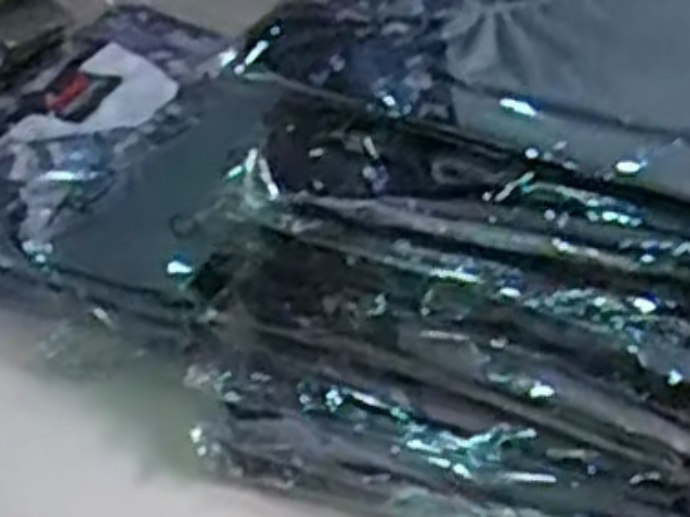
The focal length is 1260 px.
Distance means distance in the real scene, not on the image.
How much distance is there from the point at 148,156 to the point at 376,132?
0.211m

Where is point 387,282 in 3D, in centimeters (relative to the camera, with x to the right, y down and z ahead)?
(1.5, 0.8, 44.8)

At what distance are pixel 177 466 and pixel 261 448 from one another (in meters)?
0.045

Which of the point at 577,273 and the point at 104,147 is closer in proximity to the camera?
the point at 577,273

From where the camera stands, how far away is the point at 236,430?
0.487m

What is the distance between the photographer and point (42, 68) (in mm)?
668

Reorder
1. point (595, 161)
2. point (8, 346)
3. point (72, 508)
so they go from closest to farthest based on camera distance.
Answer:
1. point (595, 161)
2. point (72, 508)
3. point (8, 346)

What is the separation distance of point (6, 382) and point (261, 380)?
0.467ft

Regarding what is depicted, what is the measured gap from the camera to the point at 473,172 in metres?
0.407

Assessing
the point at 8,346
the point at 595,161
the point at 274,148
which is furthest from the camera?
the point at 8,346

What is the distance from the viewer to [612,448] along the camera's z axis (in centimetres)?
43.1

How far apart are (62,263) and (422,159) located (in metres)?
0.230

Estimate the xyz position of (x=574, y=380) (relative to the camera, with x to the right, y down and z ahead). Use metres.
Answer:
(0.078, 0.042, 0.426)

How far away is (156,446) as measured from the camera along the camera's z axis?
20.49 inches

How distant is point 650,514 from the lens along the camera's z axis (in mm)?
439

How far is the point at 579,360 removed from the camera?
1.382 feet

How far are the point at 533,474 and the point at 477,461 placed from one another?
0.84 inches

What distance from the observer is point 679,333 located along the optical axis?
401mm

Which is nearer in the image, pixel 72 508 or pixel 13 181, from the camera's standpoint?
pixel 72 508

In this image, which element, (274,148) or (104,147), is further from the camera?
(104,147)

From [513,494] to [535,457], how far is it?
0.019 meters

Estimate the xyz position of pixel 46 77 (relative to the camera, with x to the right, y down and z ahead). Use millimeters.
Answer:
(-154, -94, 664)

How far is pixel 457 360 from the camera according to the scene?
0.446m
